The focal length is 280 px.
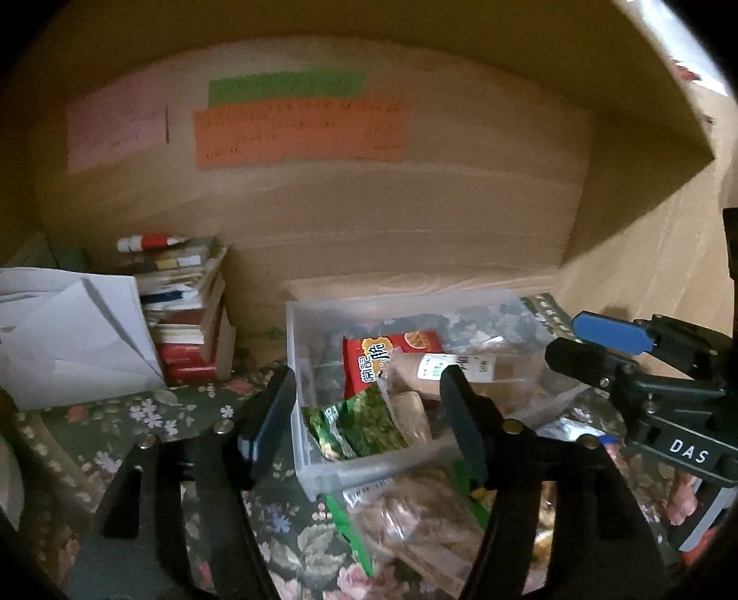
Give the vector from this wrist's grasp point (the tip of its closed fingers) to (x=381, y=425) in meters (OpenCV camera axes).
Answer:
(0.008, 0.046, 0.039)

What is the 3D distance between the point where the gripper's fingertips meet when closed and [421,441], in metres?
0.087

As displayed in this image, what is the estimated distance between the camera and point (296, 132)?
0.738ft

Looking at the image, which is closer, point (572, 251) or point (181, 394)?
point (181, 394)

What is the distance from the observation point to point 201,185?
22.6 centimetres

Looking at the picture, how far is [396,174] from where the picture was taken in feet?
0.896

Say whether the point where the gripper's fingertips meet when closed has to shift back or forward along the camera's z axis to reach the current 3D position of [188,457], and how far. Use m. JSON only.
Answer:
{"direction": "back", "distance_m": 0.070}

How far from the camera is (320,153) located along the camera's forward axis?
0.797 feet

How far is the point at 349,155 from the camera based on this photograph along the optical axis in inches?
9.86

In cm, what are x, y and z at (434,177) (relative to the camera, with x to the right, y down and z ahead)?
(7.1, -13.1, 28.4)

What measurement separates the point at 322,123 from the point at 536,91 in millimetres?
267

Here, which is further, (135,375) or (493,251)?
(493,251)

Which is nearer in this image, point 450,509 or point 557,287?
point 450,509

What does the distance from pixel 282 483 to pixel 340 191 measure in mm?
272

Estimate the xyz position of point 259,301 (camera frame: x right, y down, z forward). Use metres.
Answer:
(-0.129, 0.003, 0.319)

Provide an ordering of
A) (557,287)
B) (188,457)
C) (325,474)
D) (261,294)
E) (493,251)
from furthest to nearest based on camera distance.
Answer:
(557,287) → (493,251) → (261,294) → (325,474) → (188,457)

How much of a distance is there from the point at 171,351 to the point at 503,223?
1.326ft

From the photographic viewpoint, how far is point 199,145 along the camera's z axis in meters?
0.203

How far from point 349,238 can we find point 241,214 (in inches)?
4.66

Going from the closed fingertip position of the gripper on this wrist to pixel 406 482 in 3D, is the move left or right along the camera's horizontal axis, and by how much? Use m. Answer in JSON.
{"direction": "right", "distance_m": 0.025}

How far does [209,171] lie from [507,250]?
1.251ft

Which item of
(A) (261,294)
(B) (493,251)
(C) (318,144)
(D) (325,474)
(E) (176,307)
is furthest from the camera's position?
(B) (493,251)

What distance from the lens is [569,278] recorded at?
0.392 meters

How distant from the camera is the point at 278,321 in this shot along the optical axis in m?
0.341

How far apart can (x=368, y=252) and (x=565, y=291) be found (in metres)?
0.351

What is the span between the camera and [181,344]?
207 millimetres

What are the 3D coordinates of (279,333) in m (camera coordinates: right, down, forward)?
(-0.113, 0.044, 0.345)
